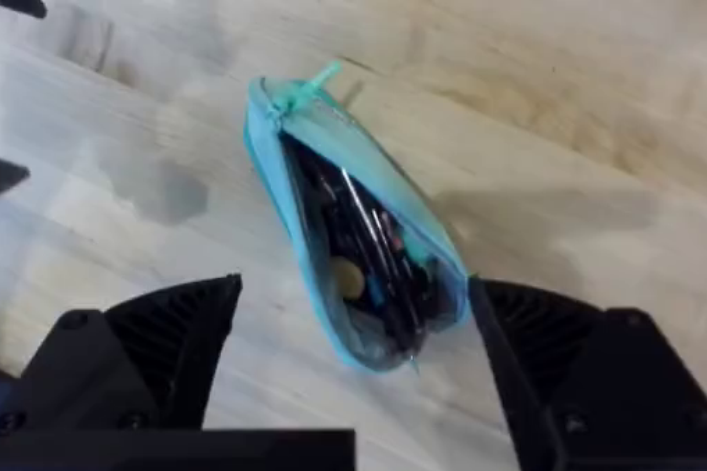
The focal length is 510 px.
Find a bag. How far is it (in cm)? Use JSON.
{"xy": [381, 266], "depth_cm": 38.3}
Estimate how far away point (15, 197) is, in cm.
46.6
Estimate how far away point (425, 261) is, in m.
0.39
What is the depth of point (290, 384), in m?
0.44
